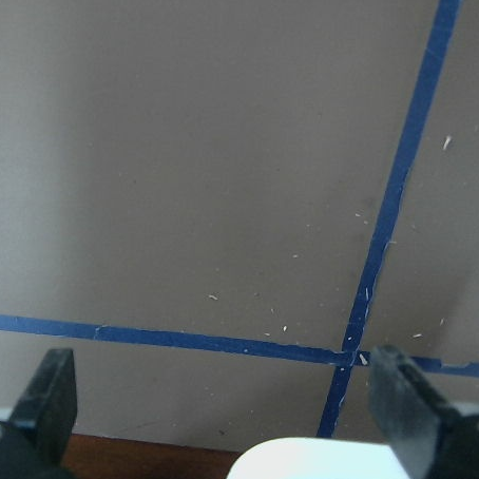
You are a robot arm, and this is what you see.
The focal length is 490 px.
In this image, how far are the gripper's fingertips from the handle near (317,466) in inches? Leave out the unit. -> 1.7
